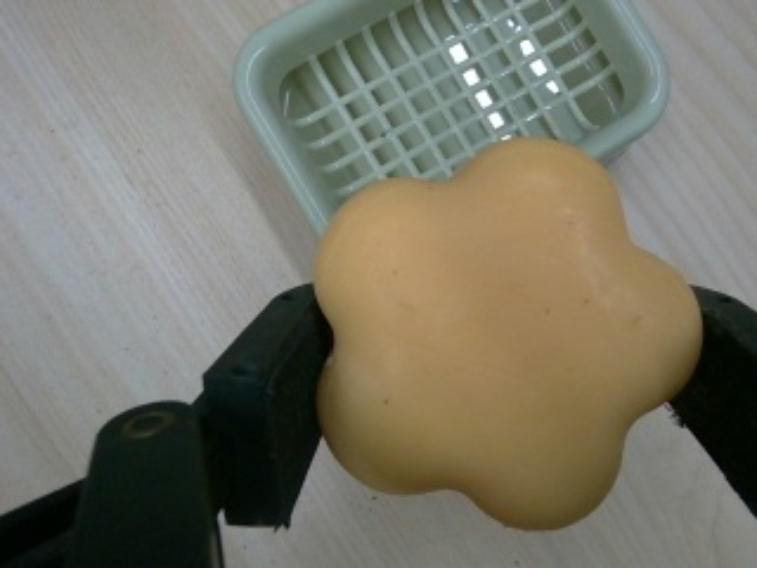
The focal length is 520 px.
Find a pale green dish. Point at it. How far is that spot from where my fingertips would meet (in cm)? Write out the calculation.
Where the fingertips would meet: at (494, 313), depth ≈ 11.2 cm
Pale green dish: at (386, 84), depth ≈ 17.3 cm
Forward = object depth - fingertip depth = 17.3 - 11.2 = 6.1 cm
Right of the fingertips ≈ -3.1 cm
Down from the fingertips ≈ -7.4 cm
Total distance = sqrt(forward^2 + right^2 + down^2) = sqrt(6.1^2 + (-3.1)^2 + (-7.4)^2) = 10.1 cm
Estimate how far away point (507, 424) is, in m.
0.074
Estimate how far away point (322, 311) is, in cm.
8.7
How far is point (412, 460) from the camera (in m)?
0.075
